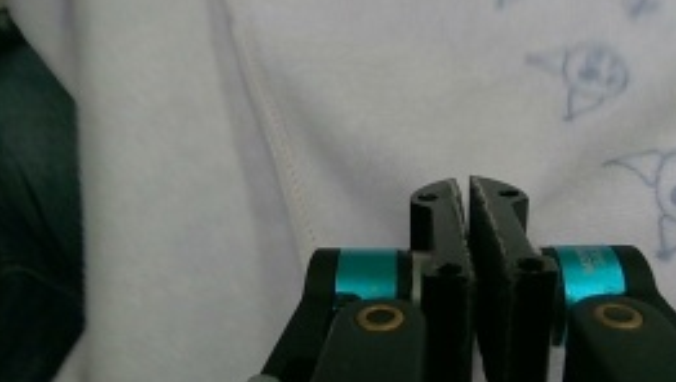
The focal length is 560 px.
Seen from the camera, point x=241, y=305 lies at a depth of 166 millimeters.
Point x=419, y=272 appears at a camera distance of 86 millimeters.
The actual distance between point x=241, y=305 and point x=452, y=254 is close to 95 millimeters.
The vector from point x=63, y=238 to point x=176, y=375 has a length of 218 millimeters.
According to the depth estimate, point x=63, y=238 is 342 millimeters from the camera.
